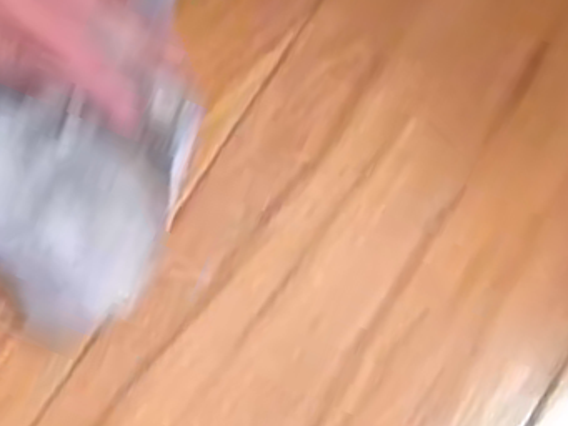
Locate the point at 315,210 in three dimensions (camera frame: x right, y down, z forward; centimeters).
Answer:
(1.2, -0.1, 43.1)

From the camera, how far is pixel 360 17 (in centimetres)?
45.9

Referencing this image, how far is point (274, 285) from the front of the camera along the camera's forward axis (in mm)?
416

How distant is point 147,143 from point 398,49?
121 mm

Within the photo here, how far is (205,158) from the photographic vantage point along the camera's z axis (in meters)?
0.432

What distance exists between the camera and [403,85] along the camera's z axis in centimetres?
45.2

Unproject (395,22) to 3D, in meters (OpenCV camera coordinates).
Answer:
(0.044, -0.076, 0.458)

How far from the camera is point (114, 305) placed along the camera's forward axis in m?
0.368

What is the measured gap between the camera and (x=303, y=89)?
1.469 feet

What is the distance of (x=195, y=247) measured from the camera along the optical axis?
0.413 metres

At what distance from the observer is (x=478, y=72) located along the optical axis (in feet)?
1.482

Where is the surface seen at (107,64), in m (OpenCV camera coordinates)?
(-0.063, -0.053, 0.389)

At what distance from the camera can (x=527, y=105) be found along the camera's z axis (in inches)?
17.59
